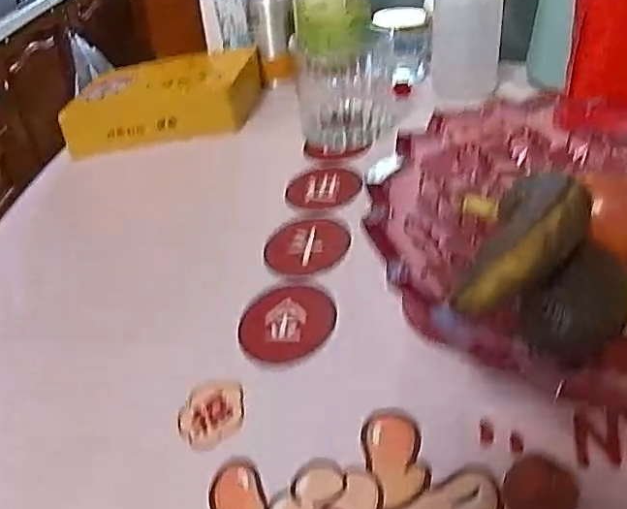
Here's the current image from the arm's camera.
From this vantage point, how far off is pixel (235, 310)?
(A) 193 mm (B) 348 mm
B
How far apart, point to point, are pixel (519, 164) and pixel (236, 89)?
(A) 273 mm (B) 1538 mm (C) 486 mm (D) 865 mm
A
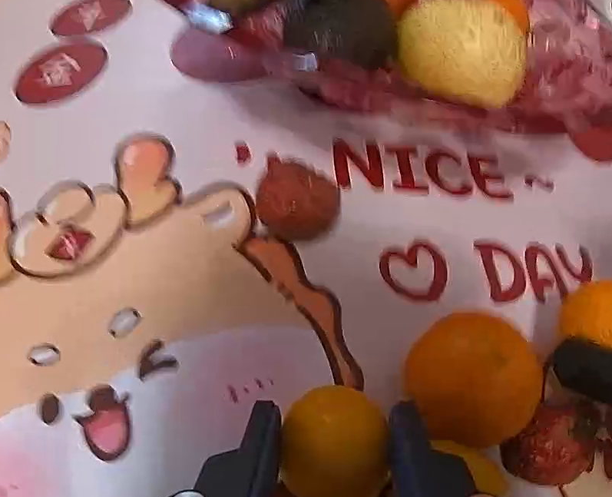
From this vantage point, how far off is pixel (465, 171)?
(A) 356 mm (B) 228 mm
B
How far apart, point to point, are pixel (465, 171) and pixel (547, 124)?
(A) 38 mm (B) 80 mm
B
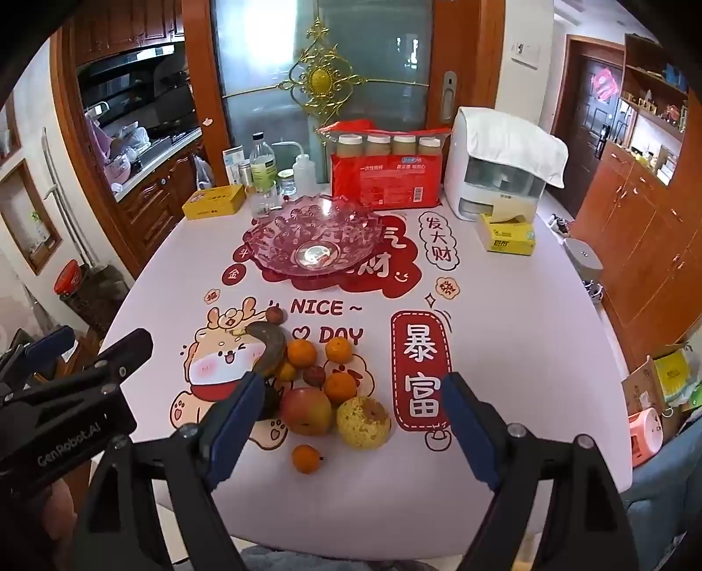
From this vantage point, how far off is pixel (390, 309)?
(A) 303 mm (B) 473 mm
B
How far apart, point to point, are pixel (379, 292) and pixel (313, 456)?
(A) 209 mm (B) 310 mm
B
